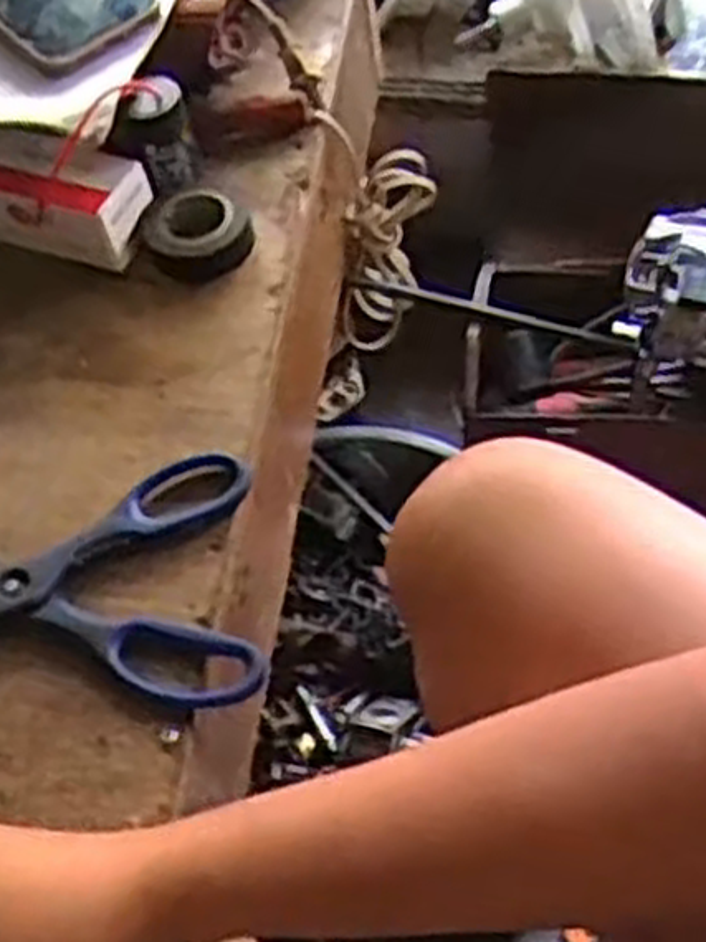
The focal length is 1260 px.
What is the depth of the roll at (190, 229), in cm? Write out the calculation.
Opposite edges: (140, 235), (255, 235)
True size ~ 6.2 cm
Size in pixels = 255 - 140 = 115 px
Distance = focal length * true size / size in pixels = 1260 * 6.2 / 115 = 67.9 cm
